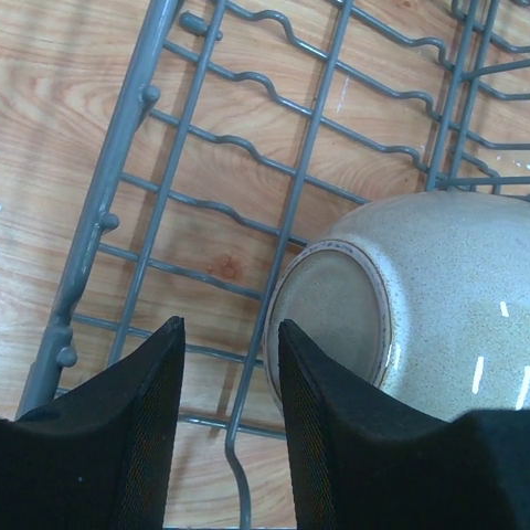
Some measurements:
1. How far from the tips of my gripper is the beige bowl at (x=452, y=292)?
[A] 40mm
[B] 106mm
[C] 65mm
[C]
